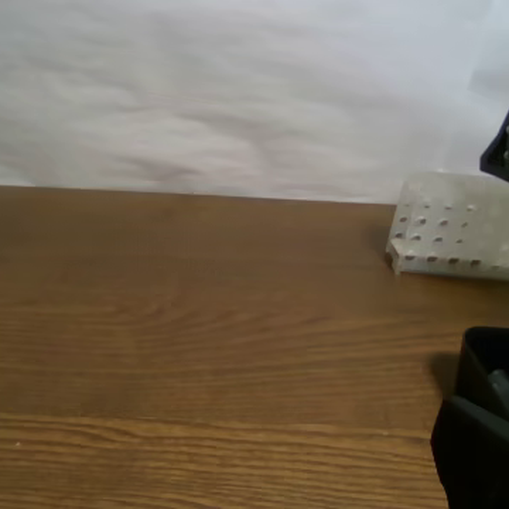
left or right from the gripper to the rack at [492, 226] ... Right
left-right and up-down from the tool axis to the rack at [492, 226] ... Right by 26.8 centimetres / down by 9.8 centimetres
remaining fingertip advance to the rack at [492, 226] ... 34.7 centimetres
